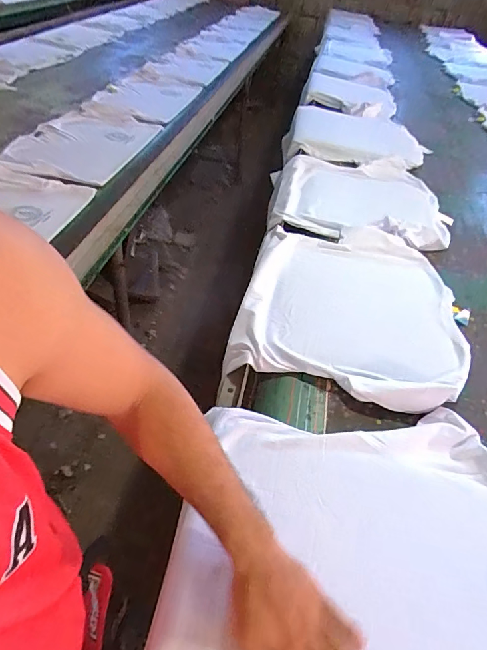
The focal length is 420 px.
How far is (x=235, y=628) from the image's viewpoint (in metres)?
0.444

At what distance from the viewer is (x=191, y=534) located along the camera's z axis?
0.525 metres

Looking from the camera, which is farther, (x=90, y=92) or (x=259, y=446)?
(x=90, y=92)

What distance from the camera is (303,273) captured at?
0.979 metres

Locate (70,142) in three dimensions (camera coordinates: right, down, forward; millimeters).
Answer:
(-558, -588, 1339)

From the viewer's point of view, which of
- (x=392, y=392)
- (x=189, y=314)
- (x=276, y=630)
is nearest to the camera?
(x=276, y=630)

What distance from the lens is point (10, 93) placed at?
1535 mm

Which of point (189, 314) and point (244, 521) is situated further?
point (189, 314)

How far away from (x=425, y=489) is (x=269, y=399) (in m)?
0.273

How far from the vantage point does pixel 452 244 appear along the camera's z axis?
1.157 meters

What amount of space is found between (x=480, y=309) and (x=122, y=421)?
855mm

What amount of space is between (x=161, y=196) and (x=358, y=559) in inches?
103.67

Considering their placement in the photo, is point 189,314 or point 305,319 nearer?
point 305,319

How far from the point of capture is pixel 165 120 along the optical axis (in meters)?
1.451

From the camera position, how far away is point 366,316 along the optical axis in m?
0.910

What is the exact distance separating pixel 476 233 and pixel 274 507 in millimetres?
1052

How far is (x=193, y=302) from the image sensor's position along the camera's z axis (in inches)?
86.99

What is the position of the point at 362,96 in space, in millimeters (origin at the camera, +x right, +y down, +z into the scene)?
(623, -1189, 2169)

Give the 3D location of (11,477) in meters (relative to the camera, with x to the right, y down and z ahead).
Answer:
(-0.143, 0.094, 0.256)

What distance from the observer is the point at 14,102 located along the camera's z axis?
59.58 inches

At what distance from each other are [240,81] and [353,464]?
2.580m

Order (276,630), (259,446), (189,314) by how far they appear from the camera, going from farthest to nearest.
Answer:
1. (189,314)
2. (259,446)
3. (276,630)

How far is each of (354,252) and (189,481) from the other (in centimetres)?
78.2
